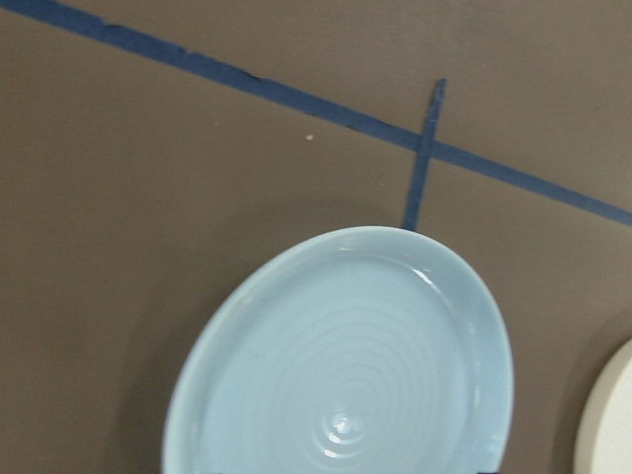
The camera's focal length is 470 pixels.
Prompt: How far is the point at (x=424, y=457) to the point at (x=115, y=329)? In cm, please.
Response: 16.9 centimetres

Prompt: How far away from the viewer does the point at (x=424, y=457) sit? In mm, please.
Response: 246 millimetres

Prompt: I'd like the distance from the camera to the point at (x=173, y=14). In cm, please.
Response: 19.4 centimetres

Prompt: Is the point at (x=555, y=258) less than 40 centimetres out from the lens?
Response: Yes

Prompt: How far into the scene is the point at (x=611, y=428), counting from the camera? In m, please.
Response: 0.307 metres

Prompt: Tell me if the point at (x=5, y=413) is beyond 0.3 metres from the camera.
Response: No

